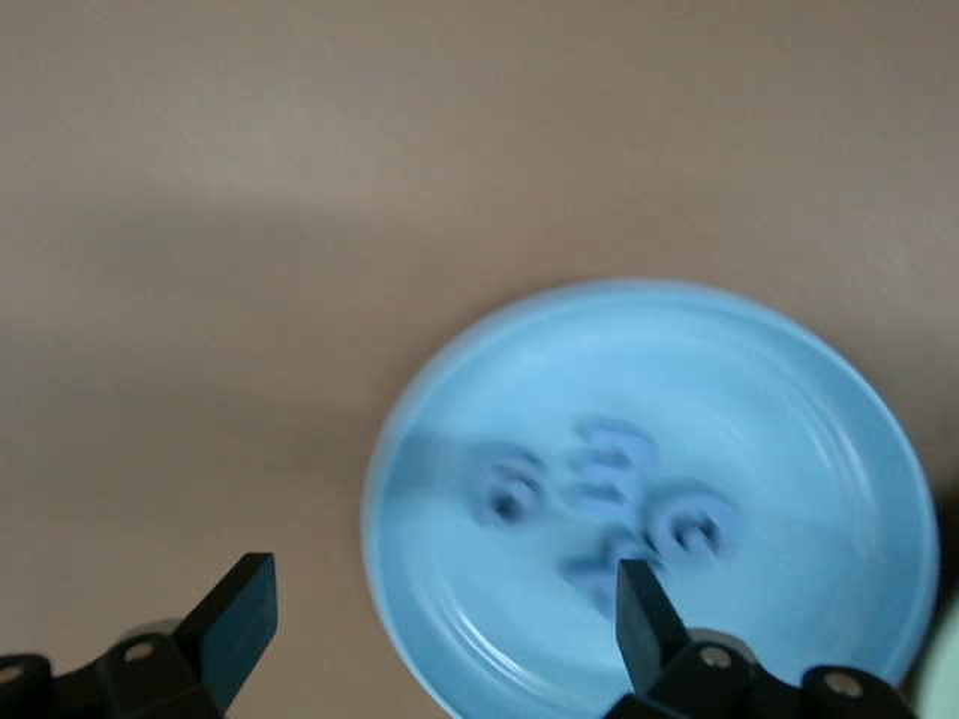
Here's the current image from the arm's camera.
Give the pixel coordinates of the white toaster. I can't tell, because I don't see any white toaster.
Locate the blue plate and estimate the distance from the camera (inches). x=838, y=450, 8.8 inches
